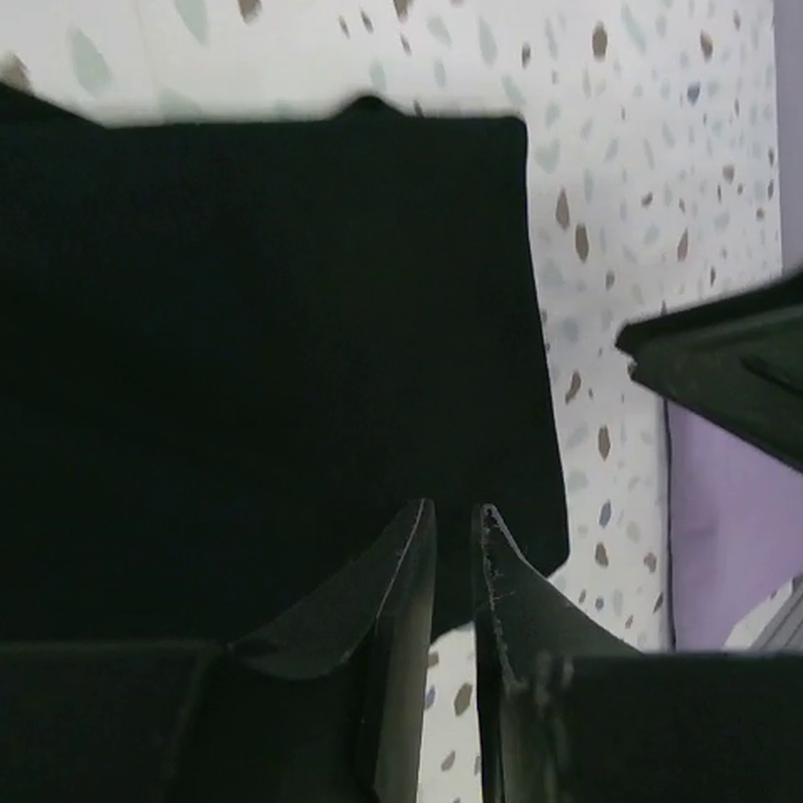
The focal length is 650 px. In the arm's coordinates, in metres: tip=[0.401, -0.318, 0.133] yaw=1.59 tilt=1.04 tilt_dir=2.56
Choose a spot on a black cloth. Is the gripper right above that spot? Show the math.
Black cloth: at (233, 338)
Going straight down, the gripper lands at: (252, 466)
Gap right in the image ≈ -0.008 m
Gap up in the image ≈ 0.042 m
Image right, in the arm's axes = (cos(yaw), sin(yaw)) = (cos(1.59), sin(1.59)) = (-0.019, 1.000)
Image up, in the arm's axes = (-sin(yaw), cos(yaw)) = (-1.000, -0.019)
Move = gap right × image right + gap up × image up = -0.008 × (-0.019, 1.000) + 0.042 × (-1.000, -0.019) = (-0.042, -0.009) m
Target = tip + move = (0.401, -0.318) + (-0.042, -0.009) = (0.359, -0.327) m
Distance to move = √((-0.042)² + (-0.009)²) = 0.043 m
Lined up (within 0.02 m)? 0.043 ≥ 0.02, so no
